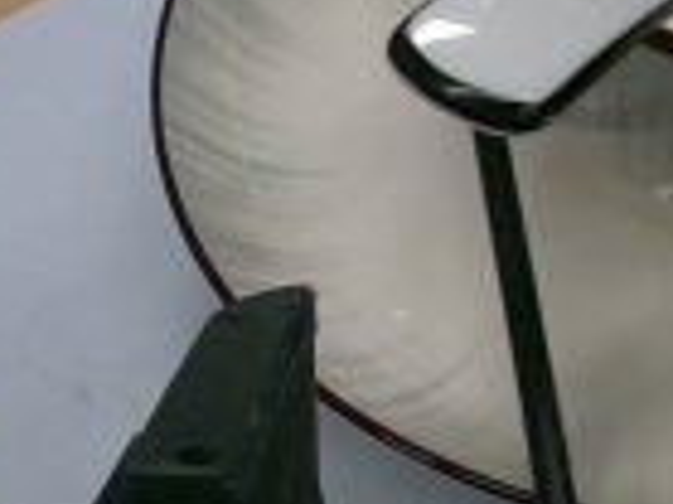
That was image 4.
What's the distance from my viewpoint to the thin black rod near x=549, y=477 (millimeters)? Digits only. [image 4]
127

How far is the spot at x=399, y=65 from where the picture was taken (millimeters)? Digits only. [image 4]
95

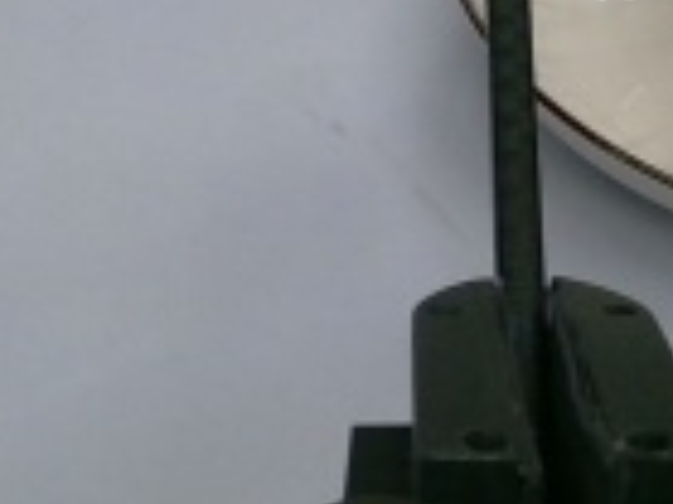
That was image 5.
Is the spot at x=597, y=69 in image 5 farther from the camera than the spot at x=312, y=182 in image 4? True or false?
true

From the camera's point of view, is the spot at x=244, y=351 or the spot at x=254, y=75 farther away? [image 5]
spot at x=254, y=75

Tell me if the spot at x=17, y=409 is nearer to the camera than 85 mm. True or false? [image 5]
false

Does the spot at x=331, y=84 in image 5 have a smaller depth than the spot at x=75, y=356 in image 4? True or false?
false

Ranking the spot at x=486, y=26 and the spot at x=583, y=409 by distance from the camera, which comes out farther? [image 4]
spot at x=583, y=409

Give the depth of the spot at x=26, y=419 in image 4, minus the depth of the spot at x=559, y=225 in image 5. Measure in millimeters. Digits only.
-34

